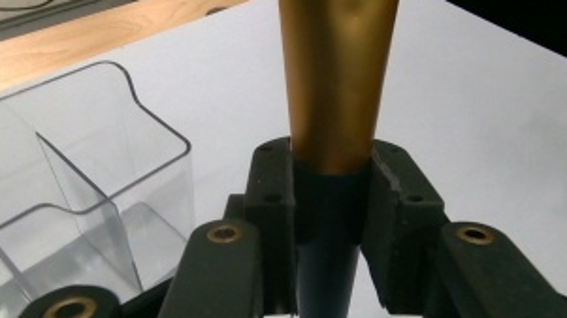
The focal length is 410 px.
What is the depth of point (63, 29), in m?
0.411
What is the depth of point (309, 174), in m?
0.098
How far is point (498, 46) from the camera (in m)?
0.488
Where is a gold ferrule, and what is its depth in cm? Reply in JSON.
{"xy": [338, 19], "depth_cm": 7.5}
